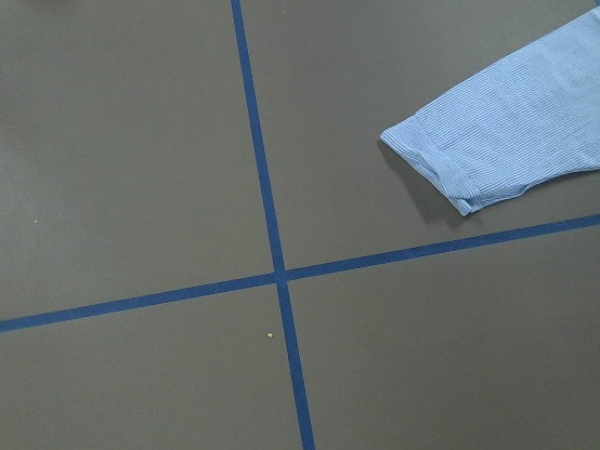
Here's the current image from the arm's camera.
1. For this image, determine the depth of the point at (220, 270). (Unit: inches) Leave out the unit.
18.0
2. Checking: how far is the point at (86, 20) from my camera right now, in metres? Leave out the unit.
0.553
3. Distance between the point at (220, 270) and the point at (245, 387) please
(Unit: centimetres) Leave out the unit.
10.4
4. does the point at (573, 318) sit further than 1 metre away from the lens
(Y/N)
N
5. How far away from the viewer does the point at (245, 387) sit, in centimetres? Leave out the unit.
42.5
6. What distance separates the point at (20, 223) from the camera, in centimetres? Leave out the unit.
47.7
